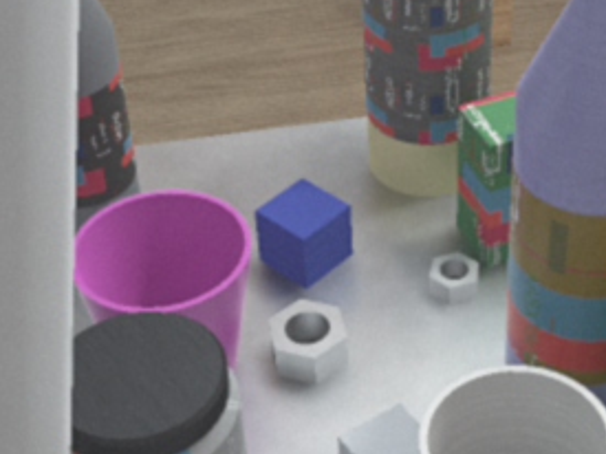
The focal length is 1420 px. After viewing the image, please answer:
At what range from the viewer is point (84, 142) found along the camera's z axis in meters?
0.784

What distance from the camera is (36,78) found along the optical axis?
1.000 ft

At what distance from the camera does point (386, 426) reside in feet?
2.245

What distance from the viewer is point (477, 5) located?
78.4 centimetres

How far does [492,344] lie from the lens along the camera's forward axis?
2.522ft

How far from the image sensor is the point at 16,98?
0.302 m

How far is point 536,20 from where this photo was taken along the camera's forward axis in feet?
7.807

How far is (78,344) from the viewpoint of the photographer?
574 millimetres
